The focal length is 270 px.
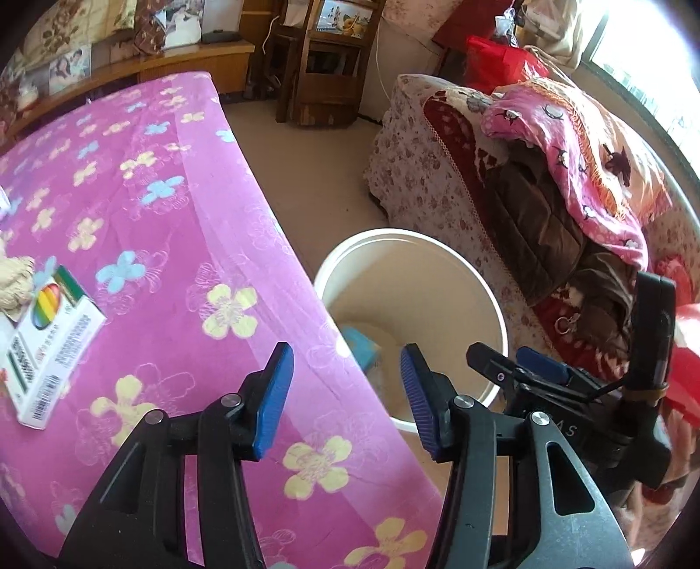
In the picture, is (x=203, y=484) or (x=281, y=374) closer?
(x=203, y=484)

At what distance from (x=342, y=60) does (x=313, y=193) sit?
0.84m

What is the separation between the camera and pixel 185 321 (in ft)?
0.47

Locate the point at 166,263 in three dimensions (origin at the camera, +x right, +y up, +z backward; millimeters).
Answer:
(-127, 16, -160)

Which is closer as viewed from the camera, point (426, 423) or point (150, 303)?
point (426, 423)

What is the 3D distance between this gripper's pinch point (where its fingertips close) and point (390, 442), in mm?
65

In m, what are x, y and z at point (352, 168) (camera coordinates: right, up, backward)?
(0.024, 0.490, -1.048)

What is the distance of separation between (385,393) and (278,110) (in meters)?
1.31

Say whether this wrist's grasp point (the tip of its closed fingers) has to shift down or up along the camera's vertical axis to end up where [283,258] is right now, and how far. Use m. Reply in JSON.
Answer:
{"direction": "up", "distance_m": 0.055}

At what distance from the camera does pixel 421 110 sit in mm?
575

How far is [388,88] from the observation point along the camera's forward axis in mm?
1159

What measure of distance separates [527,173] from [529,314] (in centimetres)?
29.4

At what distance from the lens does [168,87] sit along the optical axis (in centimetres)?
32.5

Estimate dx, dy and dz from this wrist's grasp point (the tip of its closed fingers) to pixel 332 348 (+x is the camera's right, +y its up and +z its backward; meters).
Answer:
(-0.009, -0.004, -0.034)

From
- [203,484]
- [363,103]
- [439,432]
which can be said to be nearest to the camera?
[203,484]

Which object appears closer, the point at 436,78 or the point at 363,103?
the point at 436,78

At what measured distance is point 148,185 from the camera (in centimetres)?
19.1

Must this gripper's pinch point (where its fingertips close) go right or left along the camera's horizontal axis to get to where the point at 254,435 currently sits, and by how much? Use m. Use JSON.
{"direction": "left", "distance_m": 0.026}

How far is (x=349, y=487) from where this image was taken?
0.12 m

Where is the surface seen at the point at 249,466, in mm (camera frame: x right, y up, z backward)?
(-51, -95, -113)

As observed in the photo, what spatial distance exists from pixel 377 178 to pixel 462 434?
35.55 inches

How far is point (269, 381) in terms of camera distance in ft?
0.29

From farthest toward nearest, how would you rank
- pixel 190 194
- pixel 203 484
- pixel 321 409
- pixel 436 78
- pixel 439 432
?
1. pixel 436 78
2. pixel 190 194
3. pixel 321 409
4. pixel 439 432
5. pixel 203 484

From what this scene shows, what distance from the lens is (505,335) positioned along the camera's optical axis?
1.032ft

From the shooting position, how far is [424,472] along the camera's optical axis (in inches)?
5.28

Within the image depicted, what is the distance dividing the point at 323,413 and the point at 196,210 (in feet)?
0.59

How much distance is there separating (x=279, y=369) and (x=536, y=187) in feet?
1.80
